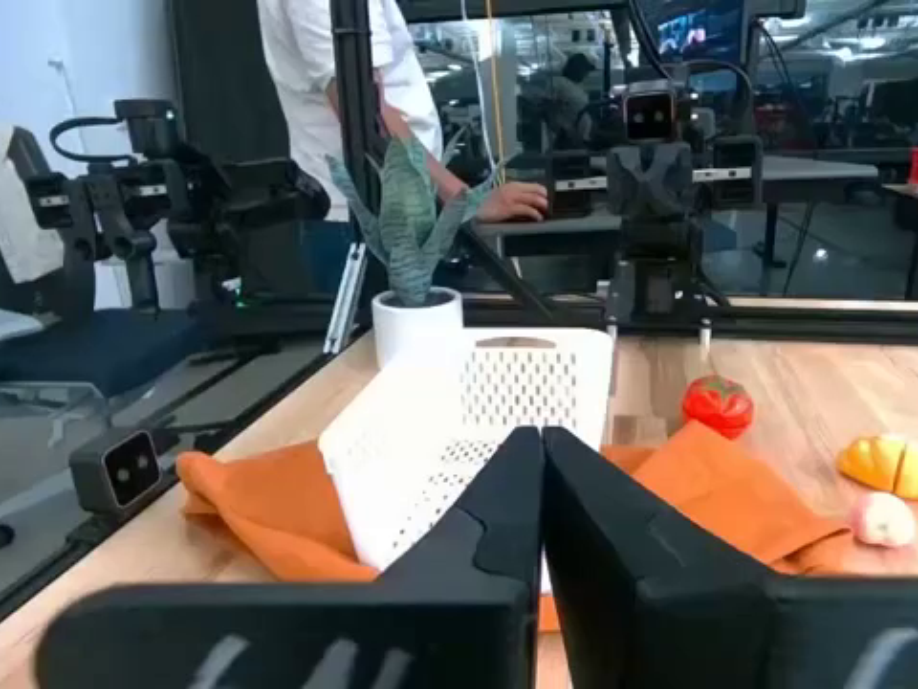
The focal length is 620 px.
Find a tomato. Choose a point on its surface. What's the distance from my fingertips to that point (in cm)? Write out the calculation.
Where the fingertips would meet: at (548, 451), depth ≈ 10.9 cm
Tomato: at (716, 404), depth ≈ 47.4 cm
Forward = object depth − fingertip depth = 47.4 − 10.9 = 36.5 cm
Right of the fingertips ≈ 16.4 cm
Down from the fingertips ≈ 2.7 cm
Distance = √(forward² + right² + down²) = √(36.5² + 16.4² + 2.7²) = 40.1 cm
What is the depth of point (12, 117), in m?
2.54
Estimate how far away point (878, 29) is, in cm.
302.2
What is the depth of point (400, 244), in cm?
60.3
